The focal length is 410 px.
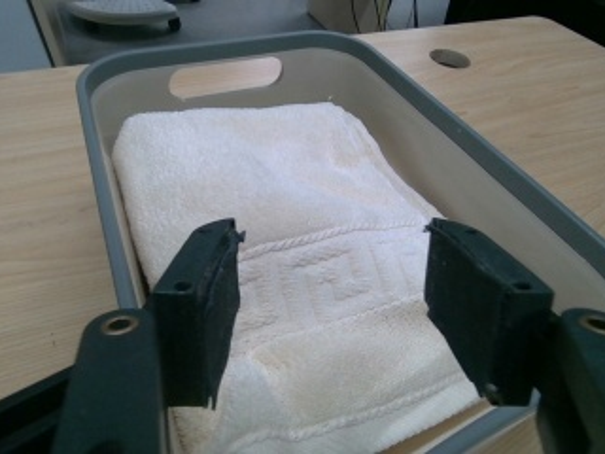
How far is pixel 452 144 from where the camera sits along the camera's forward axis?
240mm

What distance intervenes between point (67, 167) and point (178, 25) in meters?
1.71

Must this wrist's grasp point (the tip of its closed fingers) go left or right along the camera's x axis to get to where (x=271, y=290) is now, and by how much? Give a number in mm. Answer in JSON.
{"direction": "left", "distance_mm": 20}

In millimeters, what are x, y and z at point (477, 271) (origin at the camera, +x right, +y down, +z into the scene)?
(34, 9, 80)

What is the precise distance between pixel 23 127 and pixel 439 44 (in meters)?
0.47

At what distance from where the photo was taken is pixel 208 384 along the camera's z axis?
2.93 inches

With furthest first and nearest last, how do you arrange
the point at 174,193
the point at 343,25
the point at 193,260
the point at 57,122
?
the point at 343,25, the point at 57,122, the point at 174,193, the point at 193,260

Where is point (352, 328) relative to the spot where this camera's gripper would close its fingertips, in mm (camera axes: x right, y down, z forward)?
(15, 35, 61)

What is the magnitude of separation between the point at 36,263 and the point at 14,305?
1.16 inches

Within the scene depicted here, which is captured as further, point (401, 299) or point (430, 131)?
point (430, 131)

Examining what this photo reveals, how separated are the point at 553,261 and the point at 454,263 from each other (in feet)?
0.47

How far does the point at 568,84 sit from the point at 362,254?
1.446ft

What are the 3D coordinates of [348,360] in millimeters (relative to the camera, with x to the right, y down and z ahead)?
(19, 54, 166)

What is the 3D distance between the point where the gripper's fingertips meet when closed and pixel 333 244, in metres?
0.08

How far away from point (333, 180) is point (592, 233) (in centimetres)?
12.8

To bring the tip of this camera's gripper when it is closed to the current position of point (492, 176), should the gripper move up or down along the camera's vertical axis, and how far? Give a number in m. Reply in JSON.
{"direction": "up", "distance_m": 0.034}

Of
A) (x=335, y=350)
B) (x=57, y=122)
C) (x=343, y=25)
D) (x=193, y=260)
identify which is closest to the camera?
(x=193, y=260)

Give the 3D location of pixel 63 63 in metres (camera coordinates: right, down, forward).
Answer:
(-0.750, -0.513, 1.258)

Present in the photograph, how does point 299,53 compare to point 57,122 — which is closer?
point 299,53

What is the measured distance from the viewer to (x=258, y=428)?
146 millimetres

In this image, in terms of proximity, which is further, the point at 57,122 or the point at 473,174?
the point at 57,122

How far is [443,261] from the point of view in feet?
0.31

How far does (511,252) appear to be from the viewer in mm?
221

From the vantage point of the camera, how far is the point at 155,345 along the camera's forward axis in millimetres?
61

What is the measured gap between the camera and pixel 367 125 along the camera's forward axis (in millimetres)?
309

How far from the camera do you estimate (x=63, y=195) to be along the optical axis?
0.29 meters

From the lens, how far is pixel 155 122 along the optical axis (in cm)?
23.3
